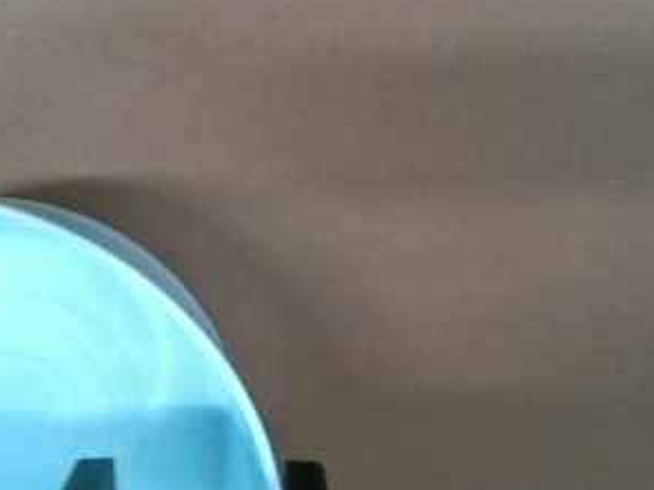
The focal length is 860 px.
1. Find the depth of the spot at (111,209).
0.176 m
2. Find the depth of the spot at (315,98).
0.172 m
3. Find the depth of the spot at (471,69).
0.172 m
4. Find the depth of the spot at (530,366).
0.189 m
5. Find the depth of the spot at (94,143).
0.172 m
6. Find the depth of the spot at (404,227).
0.180 m
